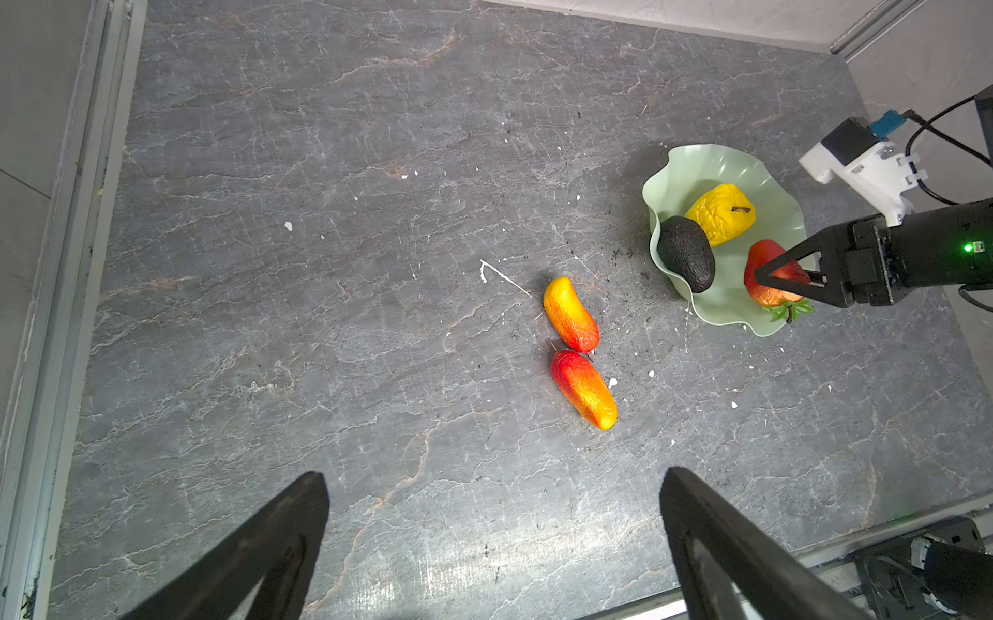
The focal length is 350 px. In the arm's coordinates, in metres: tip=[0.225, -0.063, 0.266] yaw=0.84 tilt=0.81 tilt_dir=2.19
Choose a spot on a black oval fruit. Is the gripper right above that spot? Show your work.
Black oval fruit: at (684, 246)
Where the gripper would land: (437, 443)
Gap right in the picture ≈ 0.270 m
Gap up in the picture ≈ 0.198 m
Picture right, in the arm's axes = (cos(yaw), sin(yaw)) = (cos(0.84), sin(0.84)) = (0.667, 0.745)
Picture up, in the arm's axes = (-sin(yaw), cos(yaw)) = (-0.745, 0.667)
Move = gap right × picture right + gap up × picture up = 0.270 × (0.667, 0.745) + 0.198 × (-0.745, 0.667) = (0.033, 0.333) m
New position = tip + move = (0.225, -0.063) + (0.033, 0.333) = (0.258, 0.270) m
Distance to move = √(0.033² + 0.333²) = 0.335 m
Lined up (within 0.02 m)? 0.335 ≥ 0.02, so no
